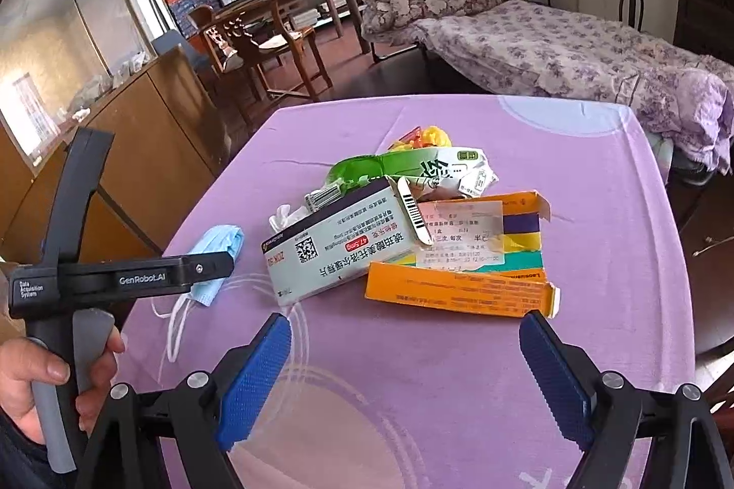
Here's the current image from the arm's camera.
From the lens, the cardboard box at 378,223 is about 0.18 metres away.
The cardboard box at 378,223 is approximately 0.05 metres in width.
